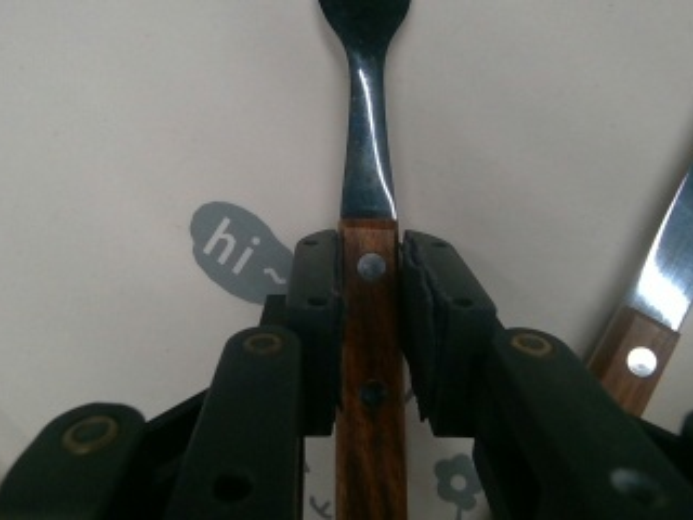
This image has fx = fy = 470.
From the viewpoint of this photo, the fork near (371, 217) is 9.6 cm away.
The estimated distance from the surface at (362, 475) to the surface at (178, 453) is 3.9 cm.
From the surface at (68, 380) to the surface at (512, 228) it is 11.2 cm.
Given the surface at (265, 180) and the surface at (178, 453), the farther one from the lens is the surface at (265, 180).
